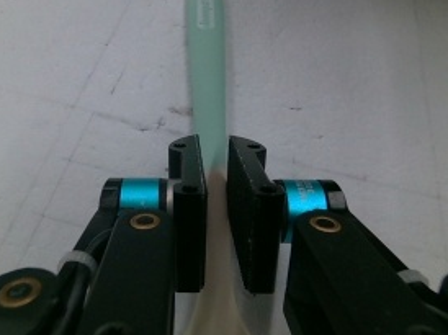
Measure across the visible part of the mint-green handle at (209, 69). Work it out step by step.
Actual size ≈ 1.3 cm
Opposite edges: (190, 70), (224, 69)
Size in pixels = √((224 - 190)² + (70 - 69)²) = 34 px
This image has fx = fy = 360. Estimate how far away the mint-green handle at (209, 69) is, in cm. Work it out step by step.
Distance = focal length · actual size / size in pixels = 360 · 1.3 / 34 = 13.8 cm
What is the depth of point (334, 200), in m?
0.076
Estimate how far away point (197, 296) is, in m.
0.082
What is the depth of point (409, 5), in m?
0.168
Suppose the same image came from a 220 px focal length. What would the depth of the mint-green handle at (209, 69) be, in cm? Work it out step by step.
Distance = focal length · actual size / size in pixels = 220 · 1.3 / 34 = 8.4 cm
